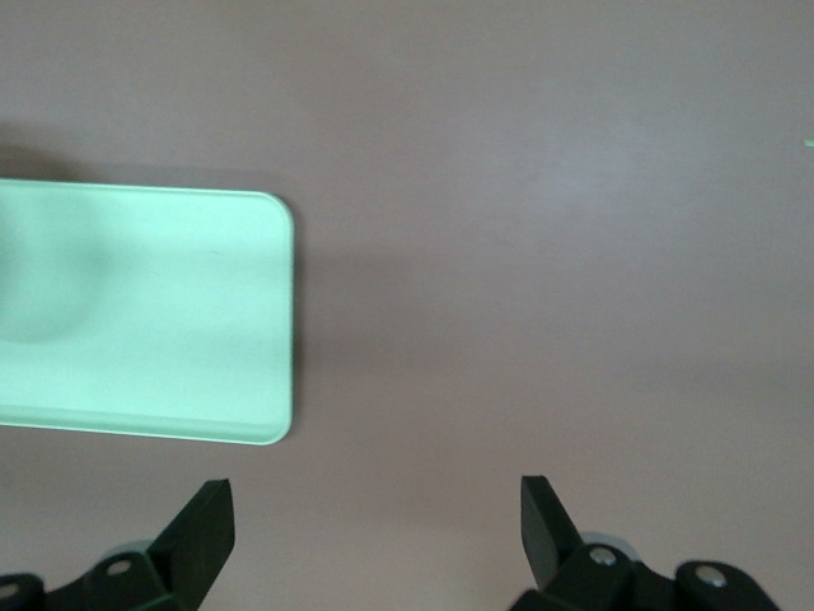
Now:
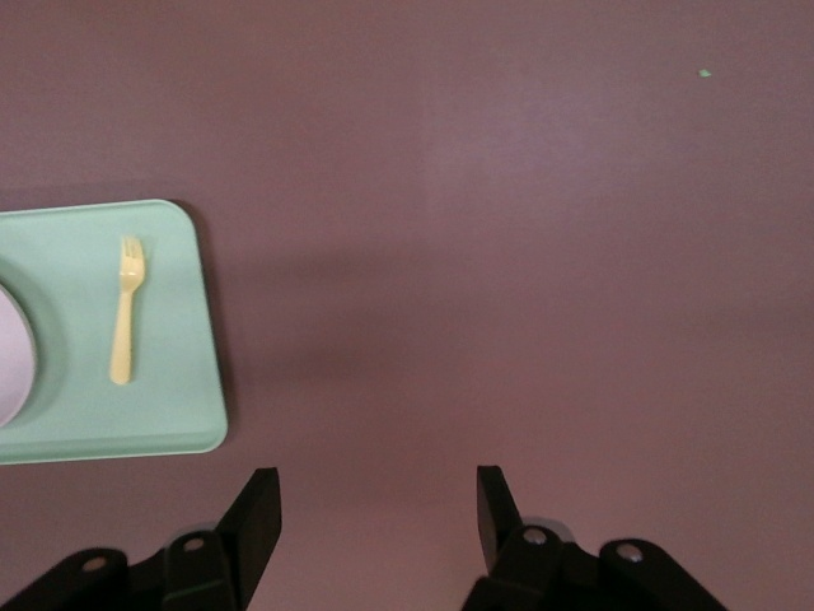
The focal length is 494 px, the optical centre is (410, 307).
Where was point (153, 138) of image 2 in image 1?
[265, 132]
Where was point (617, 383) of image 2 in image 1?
[680, 427]
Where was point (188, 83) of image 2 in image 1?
[309, 85]
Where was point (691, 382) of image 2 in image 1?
[752, 435]
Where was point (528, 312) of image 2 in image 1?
[603, 346]
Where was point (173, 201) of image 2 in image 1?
[273, 195]
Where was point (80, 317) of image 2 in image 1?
[165, 295]
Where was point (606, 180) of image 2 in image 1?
[699, 229]
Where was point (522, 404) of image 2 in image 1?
[583, 435]
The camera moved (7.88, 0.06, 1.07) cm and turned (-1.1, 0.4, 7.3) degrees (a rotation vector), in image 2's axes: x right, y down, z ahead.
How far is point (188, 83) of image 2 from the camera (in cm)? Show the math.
In image 1: (309, 85)
Lens distortion: small
With the camera's turn undone = (309, 85) rotated by (1.1, -0.4, -7.3) degrees = (276, 88)
Disparity in x = 276 − 188 = 88 px
Pixels from centre = 276 − 410 = -134 px
Depth = (focal length × move right − pixels from centre × move ahead) / disparity = (494 × 7.88 − (-134) × 1.07) / 88 = (3892.72 − (-143.38)) / 88 = 4036.1 / 88 = 45.9 cm
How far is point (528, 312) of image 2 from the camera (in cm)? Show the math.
In image 1: (603, 346)
Lens distortion: small
With the camera's turn undone = (603, 346) rotated by (1.1, -0.4, -7.3) degrees = (602, 312)
Disparity in x = 602 − 528 = 74 px
Pixels from centre = 602 − 410 = 192 px
Depth = (focal length × move right − pixels from centre × move ahead) / disparity = (494 × 7.88 − 192 × 1.07) / 74 = (3892.72 − 205.44) / 74 = 3687.28 / 74 = 49.8 cm
